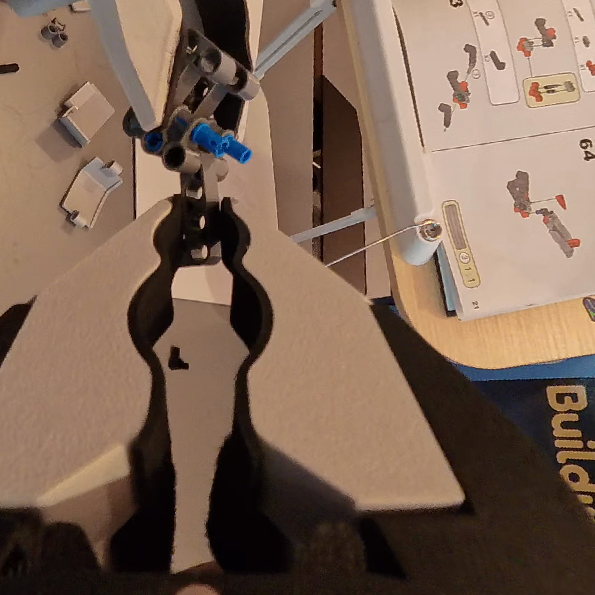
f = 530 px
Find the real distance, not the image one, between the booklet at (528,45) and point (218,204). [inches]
10.2

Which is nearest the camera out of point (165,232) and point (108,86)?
point (165,232)

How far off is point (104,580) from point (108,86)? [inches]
14.0

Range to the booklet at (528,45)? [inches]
12.3

